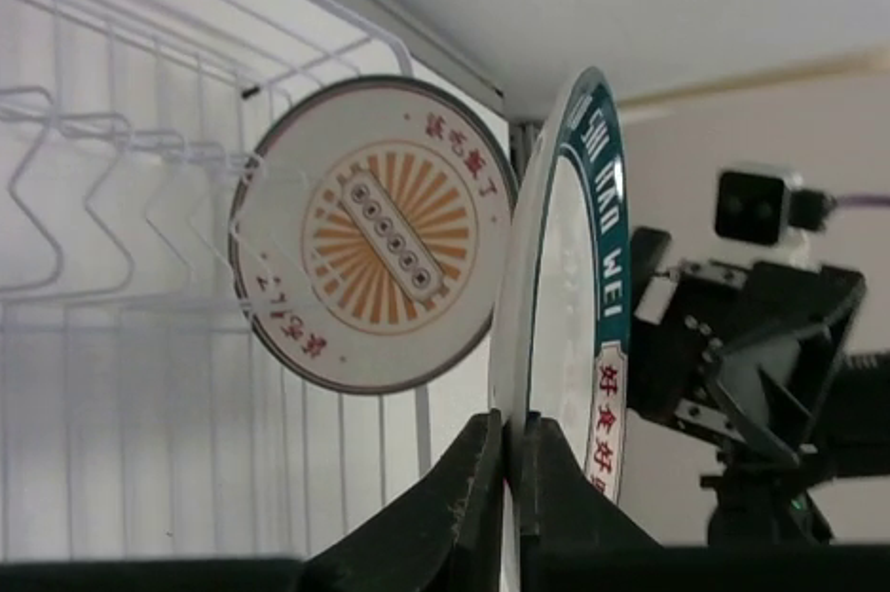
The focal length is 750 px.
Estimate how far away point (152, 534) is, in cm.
42.9
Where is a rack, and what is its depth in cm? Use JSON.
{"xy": [116, 418], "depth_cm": 41.3}
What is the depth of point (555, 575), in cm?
3.8
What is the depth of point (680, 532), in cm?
99.9
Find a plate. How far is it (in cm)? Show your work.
Position in the image: (370, 219)
Edge pixels: (332, 387), (405, 79)
Size in pixels = sqrt((405 - 332)^2 + (387 - 79)^2) = 317 px
True size ≈ 19.2 cm
Depth = focal length * true size / size in pixels = 750 * 19.2 / 317 = 45.4 cm
